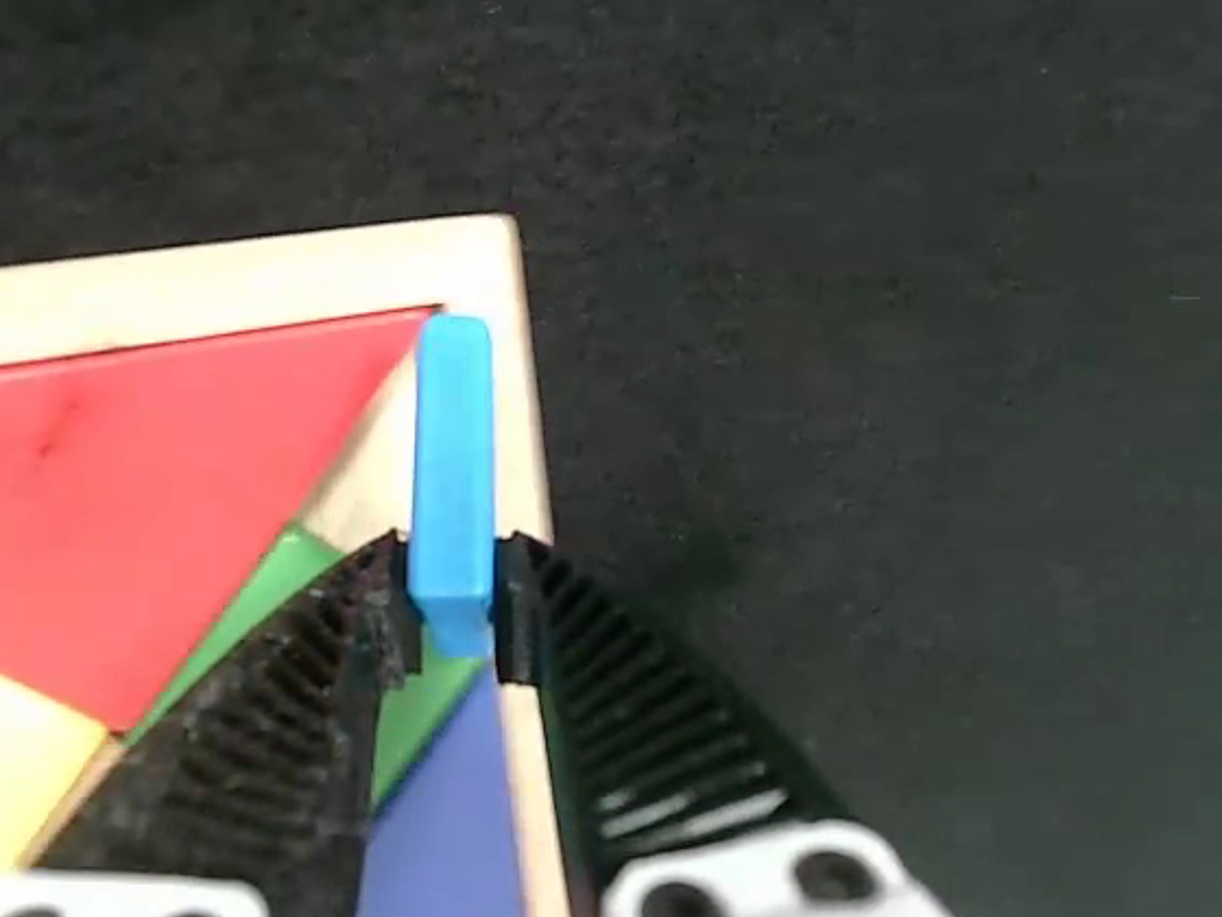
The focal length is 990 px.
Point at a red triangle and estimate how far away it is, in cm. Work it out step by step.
Position in the image: (79, 481)
Edges: (121, 351), (167, 677)
Span in pixels = √((167 − 121)² + (677 − 351)²) = 329 px
Physical span ≈ 4.5 cm
Depth = focal length × physical span ÷ span in pixels = 990 × 4.5 ÷ 329 = 13.5 cm
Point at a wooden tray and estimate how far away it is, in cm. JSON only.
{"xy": [166, 274], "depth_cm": 12.7}
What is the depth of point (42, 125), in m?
0.12
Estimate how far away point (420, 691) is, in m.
0.15
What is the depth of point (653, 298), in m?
0.16
